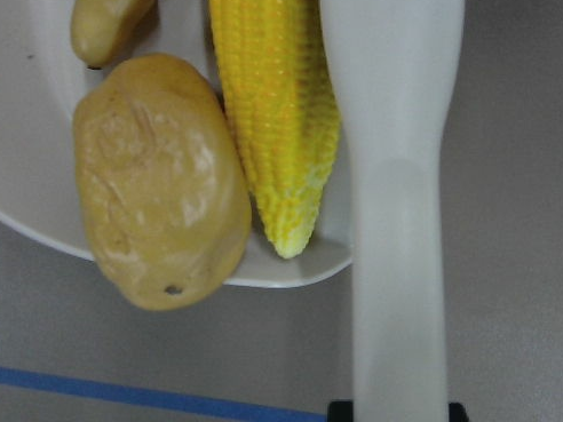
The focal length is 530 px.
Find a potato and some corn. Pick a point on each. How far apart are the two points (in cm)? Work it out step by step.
Potato: at (165, 205), depth: about 16.8 cm
Corn: at (283, 113), depth: about 17.9 cm
Difference across the image: about 4.7 cm
Depth difference = 17.9 - 16.8 = 1.1 cm
Straight-line distance = sqrt(difference across the image^2 + depth difference^2) = sqrt(4.7^2 + 1.1^2) = 4.8 cm
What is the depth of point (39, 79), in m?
0.235
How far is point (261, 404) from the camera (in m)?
0.264
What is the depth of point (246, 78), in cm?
17.8
